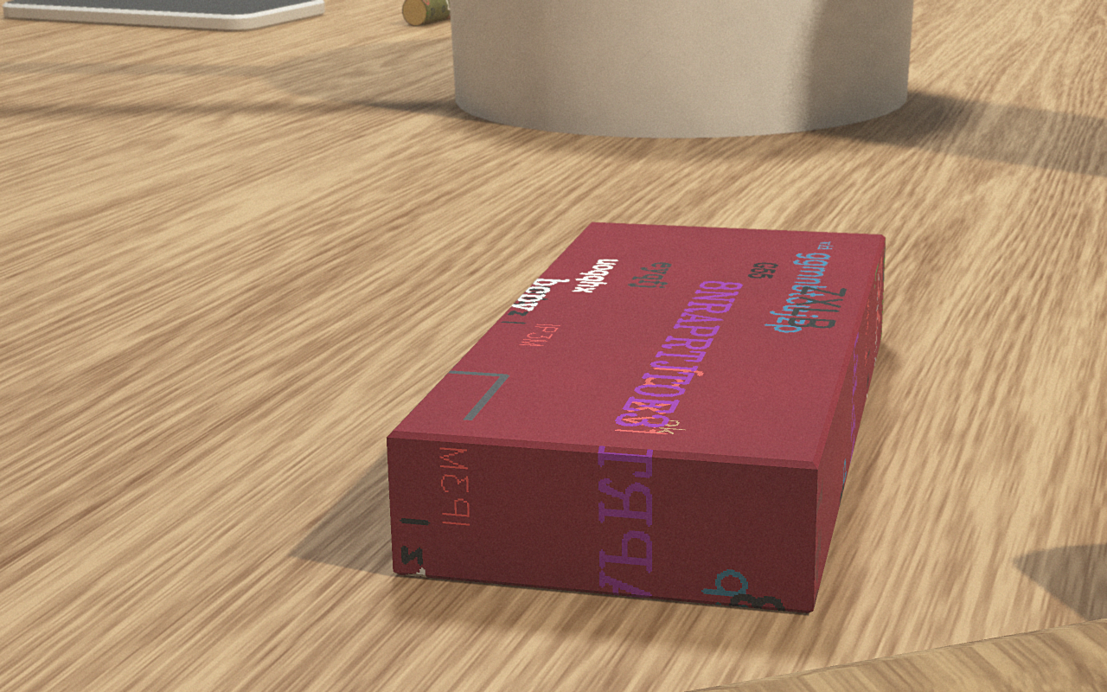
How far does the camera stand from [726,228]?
366 millimetres

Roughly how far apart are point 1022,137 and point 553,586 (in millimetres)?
360

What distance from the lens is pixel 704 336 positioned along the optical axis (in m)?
0.296

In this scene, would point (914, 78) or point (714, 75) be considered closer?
point (714, 75)

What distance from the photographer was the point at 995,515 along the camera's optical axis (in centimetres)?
28.0

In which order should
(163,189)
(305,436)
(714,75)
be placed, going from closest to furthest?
(305,436)
(163,189)
(714,75)

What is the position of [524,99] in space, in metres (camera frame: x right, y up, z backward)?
(-0.010, 0.082, -0.593)

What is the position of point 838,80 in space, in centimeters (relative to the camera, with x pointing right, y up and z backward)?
(9.4, 8.8, -58.4)

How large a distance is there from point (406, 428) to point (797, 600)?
0.200 ft

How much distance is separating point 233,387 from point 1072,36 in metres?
0.538

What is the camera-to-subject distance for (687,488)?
247mm

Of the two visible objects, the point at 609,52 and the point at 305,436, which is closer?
the point at 305,436

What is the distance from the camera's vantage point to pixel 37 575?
0.265m

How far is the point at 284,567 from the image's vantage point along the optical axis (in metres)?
0.267

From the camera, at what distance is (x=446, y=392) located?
0.891ft

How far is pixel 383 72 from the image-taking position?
71.6cm

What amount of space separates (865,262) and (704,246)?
3.3 cm

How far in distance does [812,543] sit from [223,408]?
0.439 ft

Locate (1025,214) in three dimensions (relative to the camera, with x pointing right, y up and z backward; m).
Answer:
(0.125, 0.035, -0.468)

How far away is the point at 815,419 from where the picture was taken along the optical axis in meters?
0.257

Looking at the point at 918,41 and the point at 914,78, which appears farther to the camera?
the point at 918,41

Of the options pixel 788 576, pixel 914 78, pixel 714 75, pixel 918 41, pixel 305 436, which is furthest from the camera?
pixel 918 41

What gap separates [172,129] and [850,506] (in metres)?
0.380
